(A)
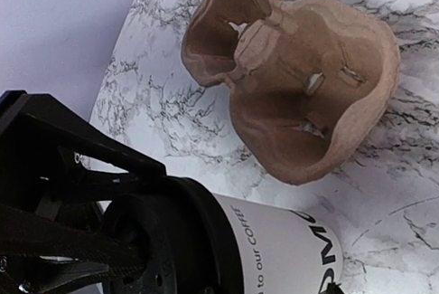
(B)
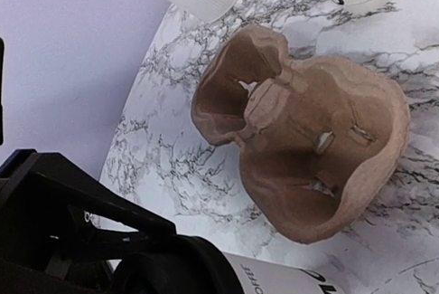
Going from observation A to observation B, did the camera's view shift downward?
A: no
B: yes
A
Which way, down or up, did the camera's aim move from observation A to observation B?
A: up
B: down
A
